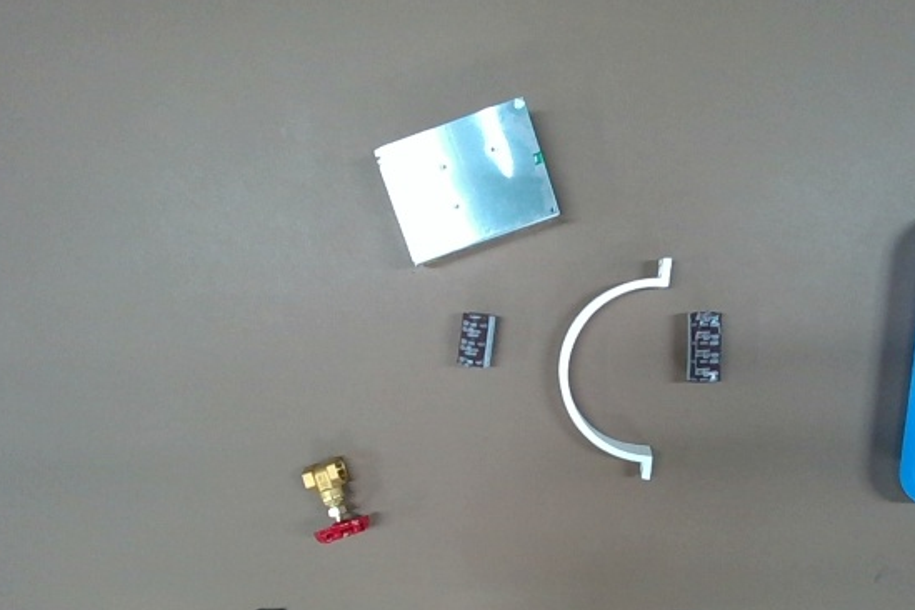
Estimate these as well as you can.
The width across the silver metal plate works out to 0.131 metres.
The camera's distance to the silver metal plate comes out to 0.535 metres.
